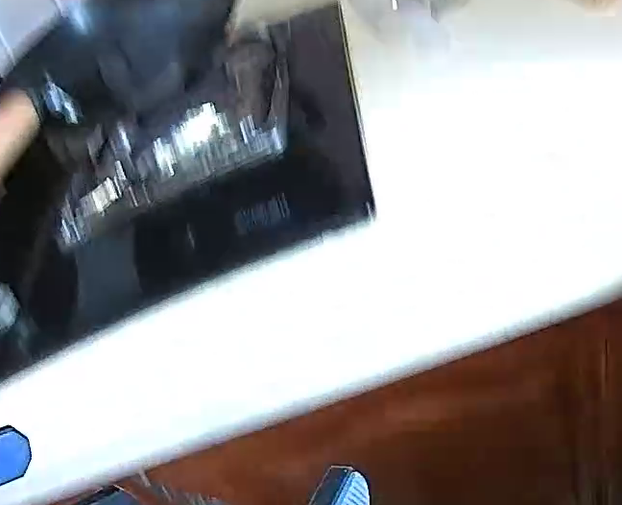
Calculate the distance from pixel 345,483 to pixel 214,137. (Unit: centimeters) 39.5
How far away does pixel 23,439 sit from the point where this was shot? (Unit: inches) 7.4
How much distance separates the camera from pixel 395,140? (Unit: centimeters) 40.0
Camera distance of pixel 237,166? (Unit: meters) 0.443
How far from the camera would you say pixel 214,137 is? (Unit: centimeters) 46.6
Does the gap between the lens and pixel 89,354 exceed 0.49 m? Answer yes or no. no
